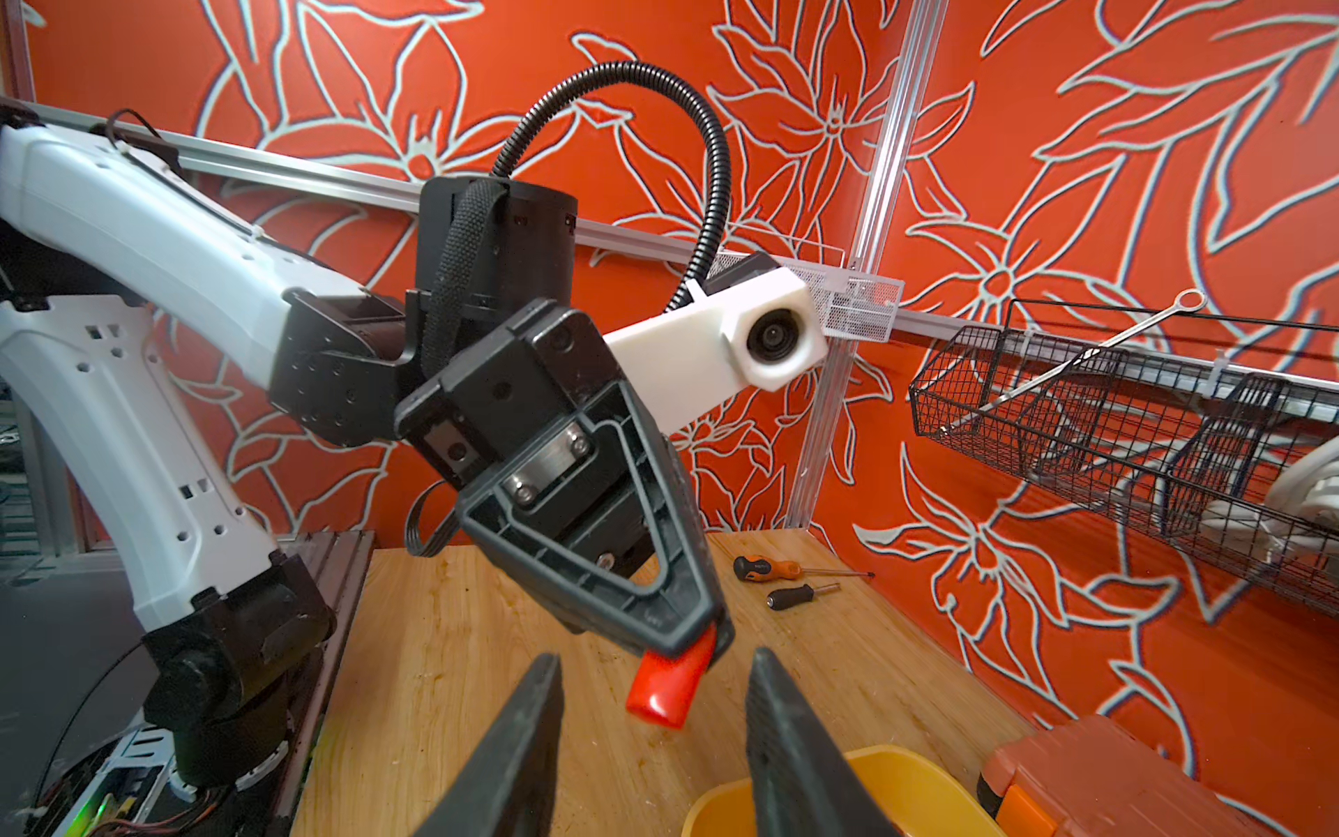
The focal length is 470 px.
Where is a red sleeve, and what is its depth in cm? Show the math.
Pixel: (667, 688)
Opposite edges: (644, 656), (700, 680)
Size in the image = √((700 - 644)² + (680 - 656)²) = 61 px
Actual size ≈ 1.3 cm
Distance = focal length × actual size / size in the image = 470 × 1.3 / 61 = 10.0 cm
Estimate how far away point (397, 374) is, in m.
0.23
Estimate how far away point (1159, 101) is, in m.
0.49
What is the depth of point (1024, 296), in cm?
59.5
